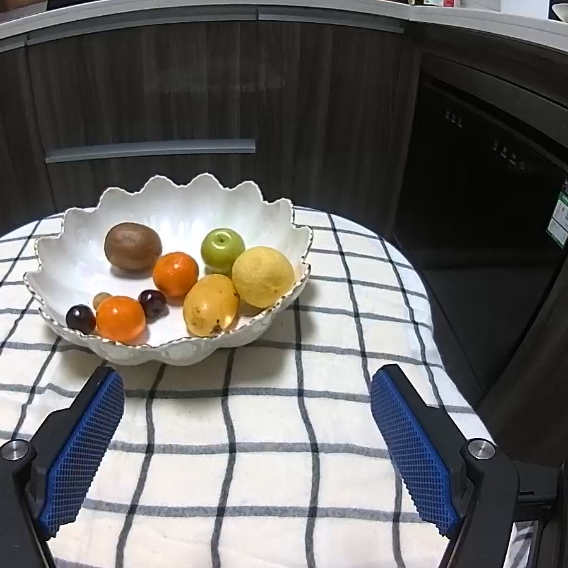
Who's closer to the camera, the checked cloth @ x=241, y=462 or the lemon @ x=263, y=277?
The checked cloth sits closer.
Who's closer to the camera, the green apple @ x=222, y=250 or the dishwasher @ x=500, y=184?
The green apple sits closer.
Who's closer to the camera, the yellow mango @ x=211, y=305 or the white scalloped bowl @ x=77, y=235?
The yellow mango sits closer.
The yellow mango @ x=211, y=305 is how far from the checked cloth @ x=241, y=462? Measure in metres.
That's roughly 0.136 m.
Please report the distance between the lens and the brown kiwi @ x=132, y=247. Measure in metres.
Roughly 0.403 m.
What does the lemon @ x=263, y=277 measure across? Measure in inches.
2.1 in or so.
